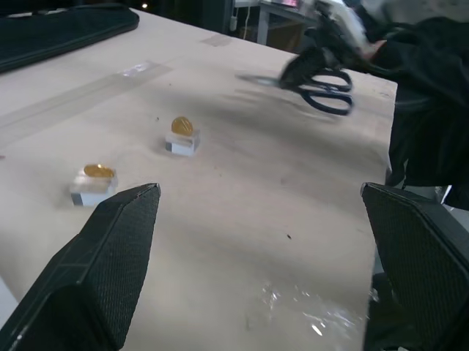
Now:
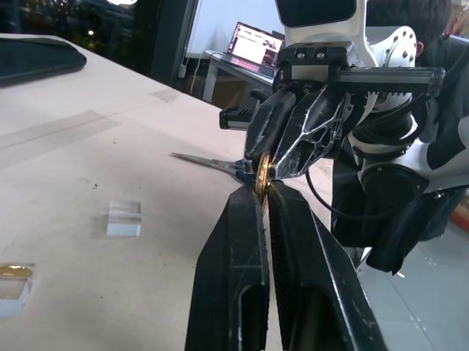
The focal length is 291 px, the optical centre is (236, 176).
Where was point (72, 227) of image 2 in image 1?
[141, 149]
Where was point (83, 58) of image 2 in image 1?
[136, 16]
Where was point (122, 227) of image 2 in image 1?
[182, 146]
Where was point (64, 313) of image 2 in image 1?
hidden
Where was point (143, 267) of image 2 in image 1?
[203, 177]
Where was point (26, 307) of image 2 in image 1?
hidden
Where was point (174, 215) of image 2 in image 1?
[229, 137]
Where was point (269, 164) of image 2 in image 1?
moved
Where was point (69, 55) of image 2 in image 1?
[123, 15]
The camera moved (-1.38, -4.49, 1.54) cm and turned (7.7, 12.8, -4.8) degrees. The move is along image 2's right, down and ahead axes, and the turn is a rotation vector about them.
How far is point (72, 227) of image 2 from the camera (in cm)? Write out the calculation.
Match in image 1: (141, 149)
Lens distortion: small
Without the rotation = (141, 149) rotated by (-7.7, -12.8, 4.8) degrees = (64, 176)
Disparity in y = 176 - 227 = -51 px
Pixels from centre = 176 - 176 = 0 px
Depth = (focal length * move down - pixels from centre * move ahead) / disparity = (291 * (-4.49) - 0 * 1.54) / (-51) = (-1306.59 - 0) / (-51) = -1306.59 / (-51) = 25.6 cm
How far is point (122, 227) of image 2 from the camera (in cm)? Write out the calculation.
Match in image 1: (182, 146)
Lens distortion: small
Without the rotation = (182, 146) rotated by (-7.7, -12.8, 4.8) degrees = (112, 177)
Disparity in y = 177 - 227 = -50 px
Pixels from centre = 177 - 176 = 1 px
Depth = (focal length * move down - pixels from centre * move ahead) / disparity = (291 * (-4.49) - 1 * 1.54) / (-50) = (-1306.59 - 1.54) / (-50) = -1308.13 / (-50) = 26.2 cm
